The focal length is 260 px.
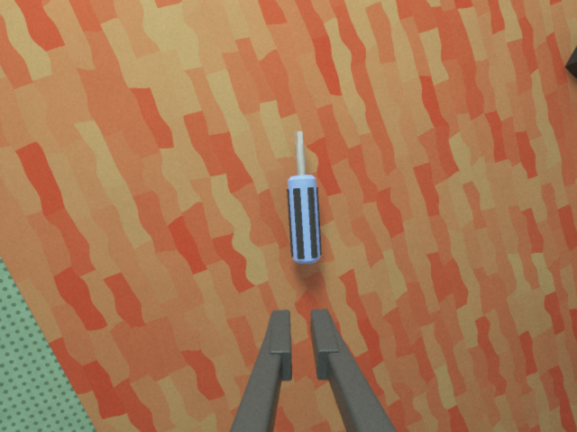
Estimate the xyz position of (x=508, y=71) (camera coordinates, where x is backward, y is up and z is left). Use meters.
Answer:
(-0.264, 0.146, -0.221)

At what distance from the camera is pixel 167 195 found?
8.43 inches

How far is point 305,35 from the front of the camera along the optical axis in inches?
8.85

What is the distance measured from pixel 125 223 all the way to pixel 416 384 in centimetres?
32.0

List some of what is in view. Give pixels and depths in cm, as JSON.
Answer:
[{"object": "screwdriver", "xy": [303, 210], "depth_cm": 21.1}]

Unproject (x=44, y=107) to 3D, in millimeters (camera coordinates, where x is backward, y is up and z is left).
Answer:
(-194, 80, 181)

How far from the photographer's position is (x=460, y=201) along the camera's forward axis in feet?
0.870

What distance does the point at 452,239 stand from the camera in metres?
0.267

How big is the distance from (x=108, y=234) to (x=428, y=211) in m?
0.287

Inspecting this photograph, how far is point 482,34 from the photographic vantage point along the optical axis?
0.839 feet

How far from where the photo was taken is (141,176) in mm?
209

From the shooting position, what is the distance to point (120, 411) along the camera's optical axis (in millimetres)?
220

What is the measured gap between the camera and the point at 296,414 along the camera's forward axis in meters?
0.250

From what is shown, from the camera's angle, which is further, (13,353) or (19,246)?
(13,353)

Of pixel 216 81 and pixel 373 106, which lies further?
pixel 373 106

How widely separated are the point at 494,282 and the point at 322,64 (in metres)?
0.284

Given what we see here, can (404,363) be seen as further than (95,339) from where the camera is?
Yes

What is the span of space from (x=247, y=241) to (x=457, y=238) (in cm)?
21.2
